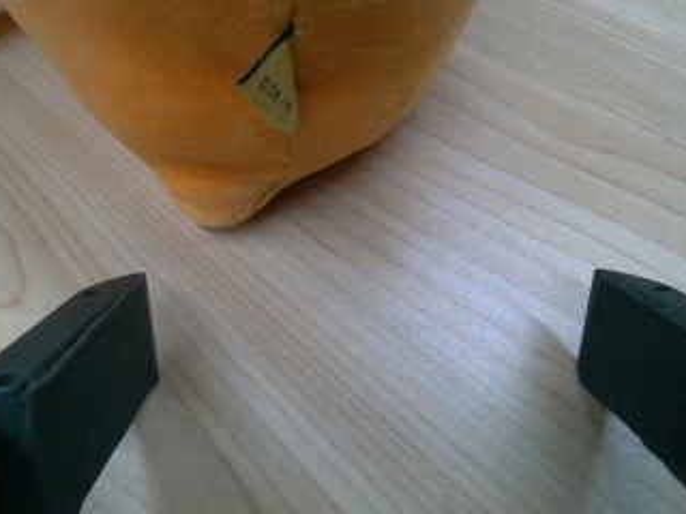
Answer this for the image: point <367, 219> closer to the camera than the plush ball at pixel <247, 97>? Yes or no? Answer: No
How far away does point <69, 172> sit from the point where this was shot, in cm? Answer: About 12 cm
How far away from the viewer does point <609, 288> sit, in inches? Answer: About 3 in
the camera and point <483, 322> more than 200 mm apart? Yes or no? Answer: No
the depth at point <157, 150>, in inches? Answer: About 3 in
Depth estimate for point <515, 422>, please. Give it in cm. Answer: About 10 cm
